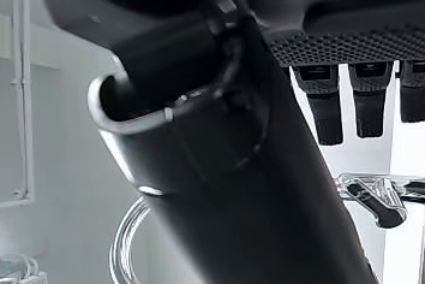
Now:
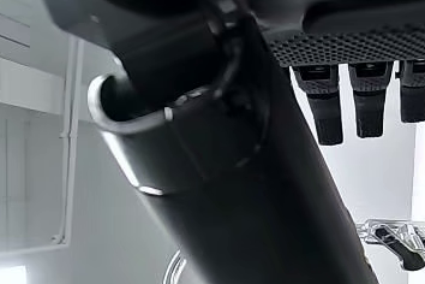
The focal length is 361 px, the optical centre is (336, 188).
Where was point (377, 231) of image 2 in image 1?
[350, 187]
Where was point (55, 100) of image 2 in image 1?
[3, 42]
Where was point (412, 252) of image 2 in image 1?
[389, 208]
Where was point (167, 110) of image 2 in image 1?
on the gripper
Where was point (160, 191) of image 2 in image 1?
on the gripper
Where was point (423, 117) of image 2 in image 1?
on the gripper
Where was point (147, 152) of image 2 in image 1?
on the gripper
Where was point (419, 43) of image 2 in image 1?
on the gripper
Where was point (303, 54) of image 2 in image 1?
on the gripper
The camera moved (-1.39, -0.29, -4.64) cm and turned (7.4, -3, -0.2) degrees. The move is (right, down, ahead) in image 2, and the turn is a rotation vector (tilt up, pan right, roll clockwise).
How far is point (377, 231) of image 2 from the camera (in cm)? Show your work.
Same point in image 1: (350, 187)
Lens distortion: small
Without the rotation = (350, 187) rotated by (-7.4, 3, 0.2) degrees = (369, 234)
Parallax in x = 369 − 377 = -8 px, too small to triangulate
Estimated depth ≈ 52.3 cm
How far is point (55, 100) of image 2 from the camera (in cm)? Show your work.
Same point in image 1: (3, 42)
Lens distortion: small
Without the rotation = (3, 42) rotated by (-7.4, 3, 0.2) degrees = (49, 98)
Parallax in x = 49 − 55 = -6 px, too small to triangulate
Estimated depth ≈ 231.2 cm
